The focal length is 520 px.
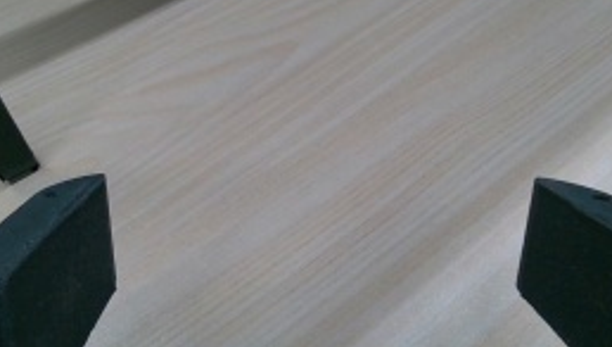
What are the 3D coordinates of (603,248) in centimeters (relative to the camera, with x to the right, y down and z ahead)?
(4.6, 1.2, 8.2)

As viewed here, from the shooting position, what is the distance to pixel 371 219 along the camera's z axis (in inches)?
7.08

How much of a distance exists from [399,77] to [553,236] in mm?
147

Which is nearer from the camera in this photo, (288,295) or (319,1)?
(288,295)

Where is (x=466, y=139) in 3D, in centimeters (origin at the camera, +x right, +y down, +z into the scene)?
(6.1, -1.3, 20.3)

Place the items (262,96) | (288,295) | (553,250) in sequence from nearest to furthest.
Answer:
1. (553,250)
2. (288,295)
3. (262,96)

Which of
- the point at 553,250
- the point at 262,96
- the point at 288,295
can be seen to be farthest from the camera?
the point at 262,96

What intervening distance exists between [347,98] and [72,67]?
0.446 ft

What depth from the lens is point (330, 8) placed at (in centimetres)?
26.9

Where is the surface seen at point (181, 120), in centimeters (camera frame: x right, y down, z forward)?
(-5.4, -2.3, 21.7)

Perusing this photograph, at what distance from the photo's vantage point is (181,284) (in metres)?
0.17

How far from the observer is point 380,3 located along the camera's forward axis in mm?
270

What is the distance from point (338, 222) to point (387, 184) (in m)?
0.03

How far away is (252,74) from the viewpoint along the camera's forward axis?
23.5 centimetres

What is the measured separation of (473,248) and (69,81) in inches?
7.57

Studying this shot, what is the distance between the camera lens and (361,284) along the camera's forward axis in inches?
6.42

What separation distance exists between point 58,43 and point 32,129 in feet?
0.21

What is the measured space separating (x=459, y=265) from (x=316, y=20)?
0.489ft

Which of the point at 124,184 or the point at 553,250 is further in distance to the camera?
the point at 124,184

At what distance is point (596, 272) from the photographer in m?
0.08

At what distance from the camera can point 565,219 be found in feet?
0.29

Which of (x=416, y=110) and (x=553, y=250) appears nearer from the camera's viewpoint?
(x=553, y=250)

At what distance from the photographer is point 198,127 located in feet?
0.70
